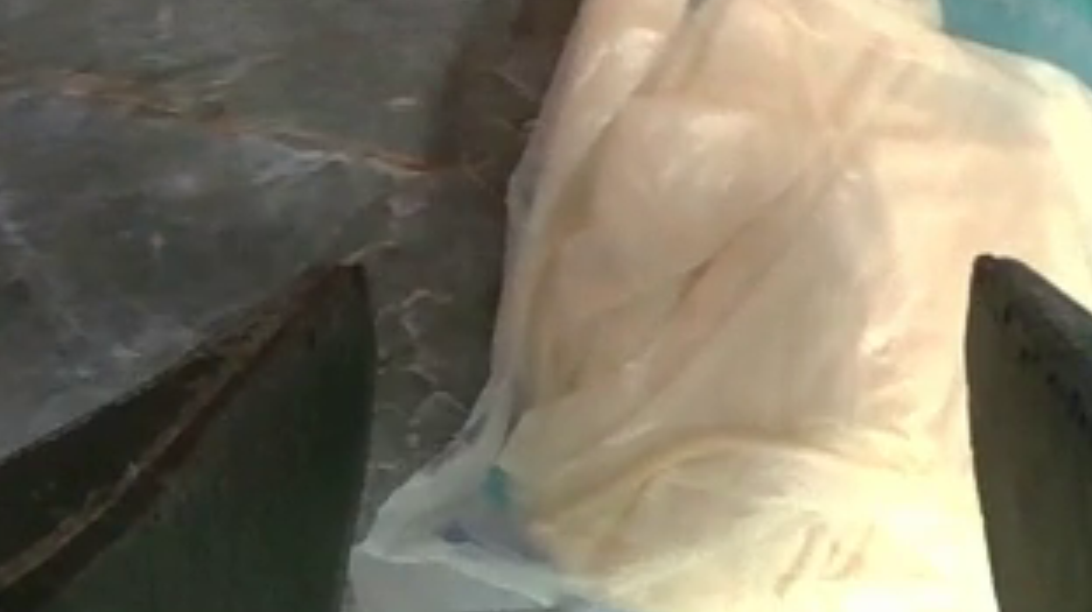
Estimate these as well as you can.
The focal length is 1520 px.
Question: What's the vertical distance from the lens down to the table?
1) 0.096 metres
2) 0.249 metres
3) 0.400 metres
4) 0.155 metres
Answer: 4) 0.155 metres

